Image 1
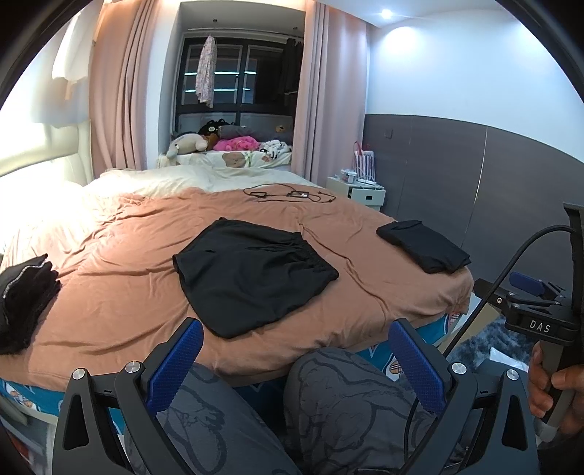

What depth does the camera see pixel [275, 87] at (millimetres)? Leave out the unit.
2216

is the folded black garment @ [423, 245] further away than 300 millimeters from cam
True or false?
True

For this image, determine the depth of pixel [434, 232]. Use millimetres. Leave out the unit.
723

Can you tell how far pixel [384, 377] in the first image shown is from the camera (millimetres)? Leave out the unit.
228

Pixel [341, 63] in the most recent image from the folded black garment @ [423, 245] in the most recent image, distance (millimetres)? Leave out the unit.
2023

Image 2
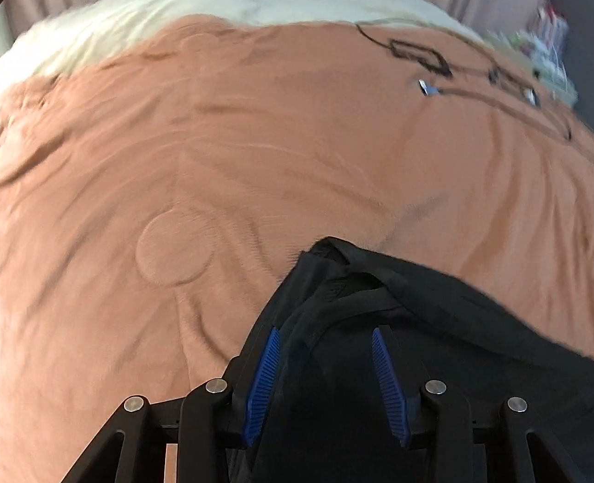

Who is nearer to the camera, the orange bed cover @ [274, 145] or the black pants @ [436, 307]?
black pants

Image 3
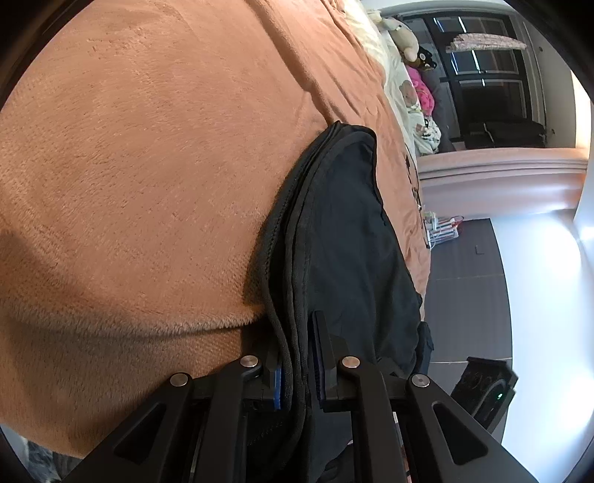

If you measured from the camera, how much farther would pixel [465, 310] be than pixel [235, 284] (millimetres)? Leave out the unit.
1271

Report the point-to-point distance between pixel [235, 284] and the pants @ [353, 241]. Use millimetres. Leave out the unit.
124

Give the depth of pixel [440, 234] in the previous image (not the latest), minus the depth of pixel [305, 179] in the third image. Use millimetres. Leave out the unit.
31

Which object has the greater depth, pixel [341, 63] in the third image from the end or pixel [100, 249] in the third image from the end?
pixel [341, 63] in the third image from the end

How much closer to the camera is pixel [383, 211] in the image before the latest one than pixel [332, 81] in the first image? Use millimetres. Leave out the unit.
1445

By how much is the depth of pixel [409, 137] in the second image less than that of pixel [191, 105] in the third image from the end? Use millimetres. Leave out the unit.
1876

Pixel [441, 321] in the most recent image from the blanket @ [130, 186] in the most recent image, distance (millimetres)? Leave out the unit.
1874

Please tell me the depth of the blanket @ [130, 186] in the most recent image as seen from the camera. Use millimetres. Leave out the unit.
61

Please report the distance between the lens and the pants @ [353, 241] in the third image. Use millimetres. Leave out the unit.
193

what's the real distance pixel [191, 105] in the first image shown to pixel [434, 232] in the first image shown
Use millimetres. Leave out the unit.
2797

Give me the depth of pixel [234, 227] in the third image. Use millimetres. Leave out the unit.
101

